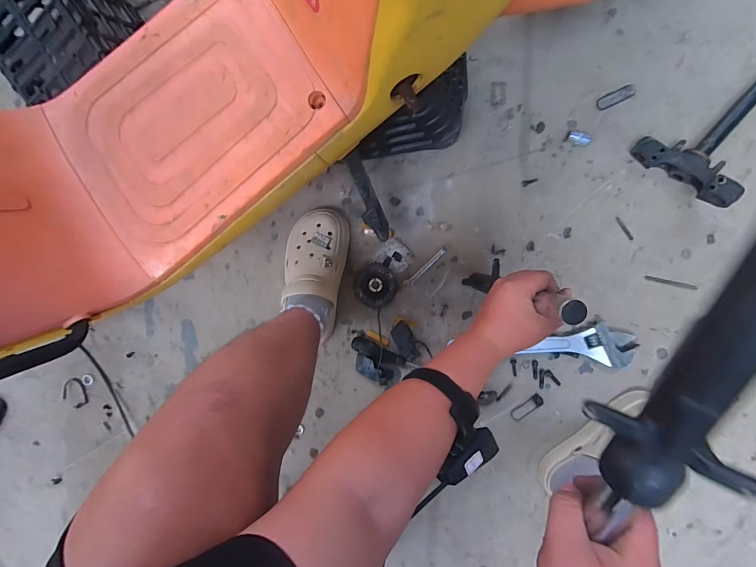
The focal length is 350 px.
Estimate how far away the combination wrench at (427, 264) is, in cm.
71.0
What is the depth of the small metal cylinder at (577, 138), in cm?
65.5
